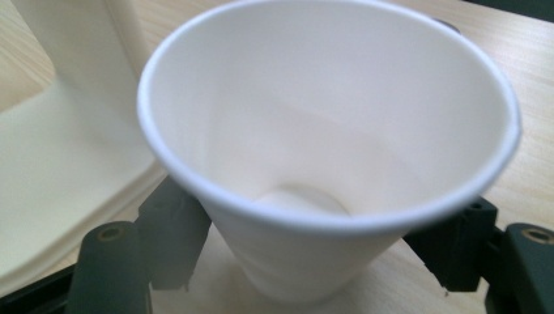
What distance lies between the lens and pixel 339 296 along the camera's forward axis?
0.121 m

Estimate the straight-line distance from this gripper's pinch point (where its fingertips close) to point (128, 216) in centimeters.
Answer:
8.6

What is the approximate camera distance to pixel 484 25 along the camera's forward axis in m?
0.240

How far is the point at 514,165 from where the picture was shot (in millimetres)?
160

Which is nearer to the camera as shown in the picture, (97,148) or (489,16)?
(97,148)

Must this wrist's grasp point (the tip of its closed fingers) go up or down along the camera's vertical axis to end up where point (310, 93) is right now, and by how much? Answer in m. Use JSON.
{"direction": "up", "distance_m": 0.031}

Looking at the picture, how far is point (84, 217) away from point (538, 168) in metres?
0.238

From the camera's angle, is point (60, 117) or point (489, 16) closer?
point (60, 117)

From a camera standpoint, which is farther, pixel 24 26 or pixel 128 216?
pixel 24 26

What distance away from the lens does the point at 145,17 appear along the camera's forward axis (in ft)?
0.861

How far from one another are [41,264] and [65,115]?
8.9 centimetres

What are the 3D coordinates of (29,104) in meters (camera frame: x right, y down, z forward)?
(-0.153, -0.033, 0.175)

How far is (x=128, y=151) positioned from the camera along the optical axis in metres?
0.153

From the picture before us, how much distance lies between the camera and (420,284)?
0.126 meters

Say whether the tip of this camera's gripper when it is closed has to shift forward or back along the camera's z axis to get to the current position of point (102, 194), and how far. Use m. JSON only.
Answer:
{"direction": "forward", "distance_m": 0.024}

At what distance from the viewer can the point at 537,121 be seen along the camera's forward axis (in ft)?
0.585

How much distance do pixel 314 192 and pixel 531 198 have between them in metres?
0.118

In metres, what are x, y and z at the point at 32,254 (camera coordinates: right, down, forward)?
(-0.103, 0.041, 0.119)

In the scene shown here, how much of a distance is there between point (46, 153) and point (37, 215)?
3.8cm

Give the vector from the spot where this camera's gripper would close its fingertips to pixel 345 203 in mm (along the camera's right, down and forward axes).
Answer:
(20, 13, 6)

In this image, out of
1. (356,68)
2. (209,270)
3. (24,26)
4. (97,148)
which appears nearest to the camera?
(356,68)

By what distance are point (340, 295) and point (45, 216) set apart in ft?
0.451

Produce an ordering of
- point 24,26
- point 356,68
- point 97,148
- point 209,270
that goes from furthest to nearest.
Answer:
1. point 24,26
2. point 97,148
3. point 209,270
4. point 356,68

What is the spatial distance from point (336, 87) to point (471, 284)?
0.074 meters

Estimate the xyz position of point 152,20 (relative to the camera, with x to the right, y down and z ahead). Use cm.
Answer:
(-11.5, -12.6, 26.1)

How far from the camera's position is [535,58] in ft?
0.702

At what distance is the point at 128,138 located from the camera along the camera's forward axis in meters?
0.159
